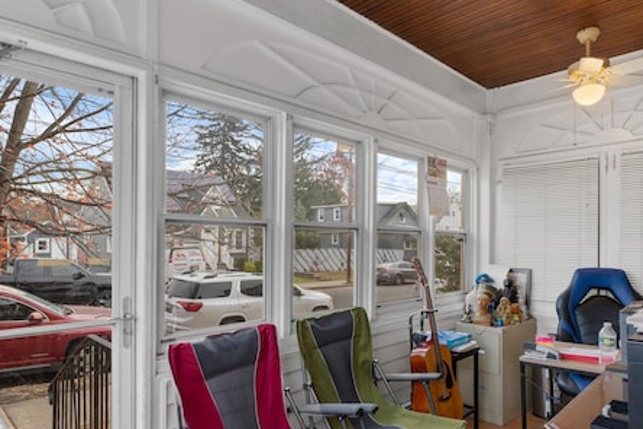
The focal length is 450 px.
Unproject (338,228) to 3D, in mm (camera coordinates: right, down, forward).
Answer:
(118, 101, 3176)

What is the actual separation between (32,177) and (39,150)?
0.40 ft

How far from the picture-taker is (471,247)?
4.48 metres

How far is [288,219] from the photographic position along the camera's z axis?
8.99ft

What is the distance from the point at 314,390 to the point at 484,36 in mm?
2849

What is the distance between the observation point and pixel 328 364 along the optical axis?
8.44 ft

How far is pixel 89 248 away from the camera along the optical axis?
2012mm

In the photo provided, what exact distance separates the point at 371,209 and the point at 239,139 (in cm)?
120

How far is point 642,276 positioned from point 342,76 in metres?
2.88

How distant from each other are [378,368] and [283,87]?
5.92 feet

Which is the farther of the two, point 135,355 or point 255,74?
point 255,74

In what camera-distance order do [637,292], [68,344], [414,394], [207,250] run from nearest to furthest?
[68,344], [207,250], [414,394], [637,292]

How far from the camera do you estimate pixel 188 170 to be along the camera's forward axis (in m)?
2.37

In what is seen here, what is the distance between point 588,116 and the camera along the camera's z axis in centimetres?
394

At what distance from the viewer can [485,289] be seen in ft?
13.5

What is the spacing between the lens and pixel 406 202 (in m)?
3.80

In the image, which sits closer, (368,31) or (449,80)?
(368,31)

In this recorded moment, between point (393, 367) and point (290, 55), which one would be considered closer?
point (290, 55)

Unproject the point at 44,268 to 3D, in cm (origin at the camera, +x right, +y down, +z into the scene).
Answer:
(-117, 23, 190)

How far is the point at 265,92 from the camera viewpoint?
2616mm

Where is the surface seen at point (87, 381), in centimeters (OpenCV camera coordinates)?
(-106, 76, 203)

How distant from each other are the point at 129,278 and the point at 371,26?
94.2 inches

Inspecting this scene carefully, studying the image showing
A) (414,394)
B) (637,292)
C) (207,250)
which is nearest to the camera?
(207,250)
